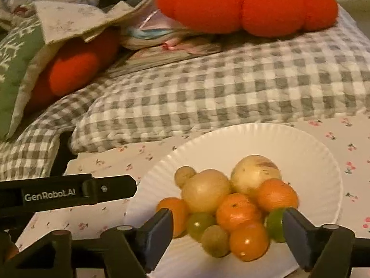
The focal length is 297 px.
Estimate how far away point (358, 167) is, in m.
0.306
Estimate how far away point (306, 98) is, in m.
0.389
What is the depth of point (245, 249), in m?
0.215
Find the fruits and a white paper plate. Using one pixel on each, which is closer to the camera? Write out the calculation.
Fruits: pixel (230, 209), depth: about 25.2 cm
White paper plate: pixel (309, 154), depth: about 28.6 cm
Comparison: 25.2 < 28.6
Answer: fruits
